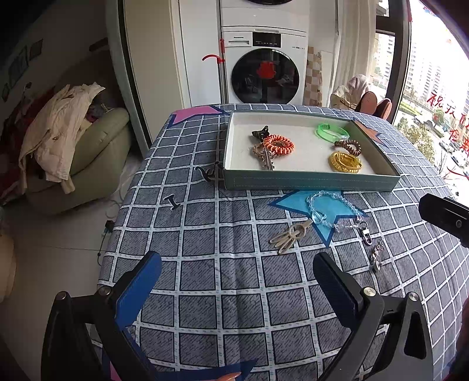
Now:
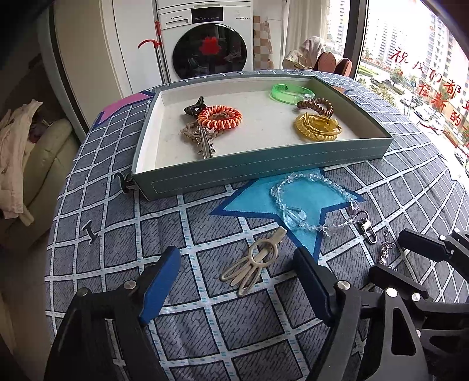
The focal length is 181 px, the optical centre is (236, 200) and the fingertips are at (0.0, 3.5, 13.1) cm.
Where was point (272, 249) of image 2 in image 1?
[302, 231]
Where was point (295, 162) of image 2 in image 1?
[325, 183]
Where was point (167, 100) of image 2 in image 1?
[237, 121]
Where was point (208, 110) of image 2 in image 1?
[271, 137]
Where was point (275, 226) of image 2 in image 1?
[306, 219]
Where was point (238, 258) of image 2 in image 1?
[281, 232]
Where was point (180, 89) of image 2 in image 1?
[248, 115]
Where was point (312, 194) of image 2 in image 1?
[333, 206]
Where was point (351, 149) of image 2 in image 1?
[365, 181]
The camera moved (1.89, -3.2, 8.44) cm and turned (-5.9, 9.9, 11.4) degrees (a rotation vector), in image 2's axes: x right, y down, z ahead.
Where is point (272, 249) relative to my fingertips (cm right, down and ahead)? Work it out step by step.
Match in image 1: (302, 231)
Lens distortion: small
With the camera's turn undone = (302, 231) rotated by (5.9, -9.9, -11.4) degrees = (271, 201)
Shift in y = 201 - 249 = -48 px
Pixels from centre = 201 - 200 = 1 px
Depth = (focal length × move down - pixels from centre × move ahead) / shift = (181 × (-3.2) - 1 × 8.44) / (-48) = (-579.2 - 8.44) / (-48) = -587.64 / (-48) = 12.2 cm
Right of the camera ≈ 2.5 cm
Down from the camera ≈ 3.5 cm
From the fingertips = (right, down, depth) - fingertips = (2.5, 3.5, 12.2) - (0.0, 3.5, 13.1) = (2.5, 0.0, -0.9) cm
Would closing now pinch that exact spot? maybe
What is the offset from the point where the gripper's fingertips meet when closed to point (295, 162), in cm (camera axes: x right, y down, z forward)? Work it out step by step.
Match in image 1: (325, 183)
Lens distortion: too large to triangulate
Depth ≈ 15.3 cm
Right of the camera ≈ 5.3 cm
Down from the camera ≈ -3.4 cm
From the fingertips = (right, down, depth) - fingertips = (5.3, -3.4, 15.3) - (0.0, 3.5, 13.1) = (5.3, -6.9, 2.2) cm
Would closing now pinch that exact spot? no
